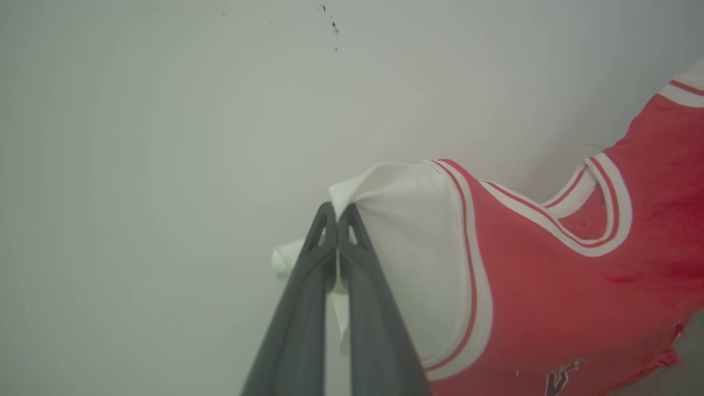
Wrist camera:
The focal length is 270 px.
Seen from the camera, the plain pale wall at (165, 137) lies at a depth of 241 millimetres.
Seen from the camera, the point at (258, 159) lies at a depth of 267 millimetres.
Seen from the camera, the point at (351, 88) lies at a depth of 272 millimetres.
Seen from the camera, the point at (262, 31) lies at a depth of 242 millimetres.
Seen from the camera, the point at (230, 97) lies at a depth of 248 millimetres.
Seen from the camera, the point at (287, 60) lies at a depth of 253 millimetres.
